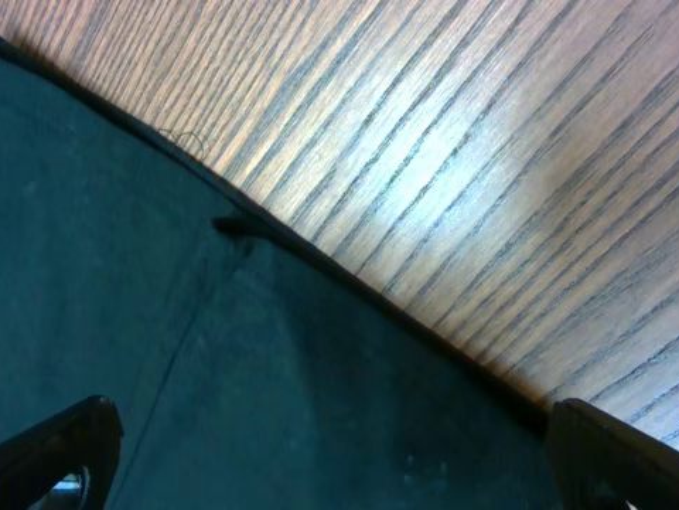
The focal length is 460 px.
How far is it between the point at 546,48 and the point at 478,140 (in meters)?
0.03

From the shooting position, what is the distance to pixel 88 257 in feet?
0.63

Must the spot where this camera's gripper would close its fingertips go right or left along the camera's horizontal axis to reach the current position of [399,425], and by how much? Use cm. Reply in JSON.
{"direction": "right", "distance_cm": 2.2}

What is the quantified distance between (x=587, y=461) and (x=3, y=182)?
240mm

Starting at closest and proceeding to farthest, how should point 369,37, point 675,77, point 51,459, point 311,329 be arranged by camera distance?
point 51,459
point 675,77
point 369,37
point 311,329

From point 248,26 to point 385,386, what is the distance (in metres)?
0.13

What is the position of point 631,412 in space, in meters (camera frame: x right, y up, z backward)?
(0.086, -0.046, -0.135)

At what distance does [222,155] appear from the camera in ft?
0.54

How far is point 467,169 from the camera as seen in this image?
0.14m

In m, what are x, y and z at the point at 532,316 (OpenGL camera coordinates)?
(0.059, -0.019, -0.140)

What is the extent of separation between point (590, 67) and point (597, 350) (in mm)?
80

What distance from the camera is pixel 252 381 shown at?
0.17 metres

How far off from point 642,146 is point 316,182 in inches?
3.76

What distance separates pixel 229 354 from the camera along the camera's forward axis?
0.578 feet

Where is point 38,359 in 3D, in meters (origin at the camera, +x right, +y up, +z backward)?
(-0.142, -0.049, -0.214)

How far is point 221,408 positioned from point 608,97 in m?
0.17

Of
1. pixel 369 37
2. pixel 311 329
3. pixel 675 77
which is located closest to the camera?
pixel 675 77

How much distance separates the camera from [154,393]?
0.630 ft

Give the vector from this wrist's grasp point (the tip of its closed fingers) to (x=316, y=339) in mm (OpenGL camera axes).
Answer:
(-7, 5, -68)

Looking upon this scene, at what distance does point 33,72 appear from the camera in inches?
7.31

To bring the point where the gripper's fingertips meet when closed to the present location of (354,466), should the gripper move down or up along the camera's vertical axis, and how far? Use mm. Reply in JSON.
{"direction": "down", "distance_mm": 42}

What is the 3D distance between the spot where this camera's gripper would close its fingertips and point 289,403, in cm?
8.0

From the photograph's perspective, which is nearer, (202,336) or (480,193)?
(480,193)

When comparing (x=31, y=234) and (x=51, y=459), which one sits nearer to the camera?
(x=51, y=459)

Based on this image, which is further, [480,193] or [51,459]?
[480,193]

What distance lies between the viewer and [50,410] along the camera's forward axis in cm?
21.7

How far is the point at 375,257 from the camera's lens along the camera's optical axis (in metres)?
0.15
